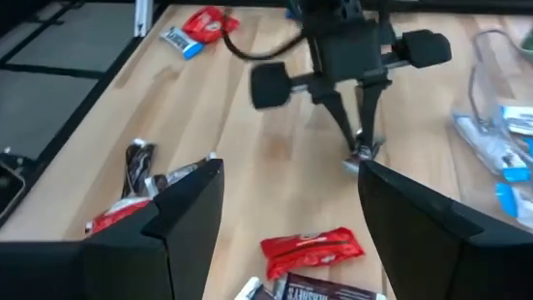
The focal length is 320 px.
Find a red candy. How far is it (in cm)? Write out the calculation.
Pixel: (321, 250)
Endpoints: (268, 259), (356, 242)
Size in pixels = sqrt((356 - 268)^2 + (259 - 242)^2) = 90 px
Real size: about 7.6 cm
Depth = focal length * real size / size in pixels = 320 * 7.6 / 90 = 27.0 cm
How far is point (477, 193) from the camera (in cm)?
30.1
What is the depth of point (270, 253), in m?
0.26
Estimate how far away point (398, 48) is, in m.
0.30
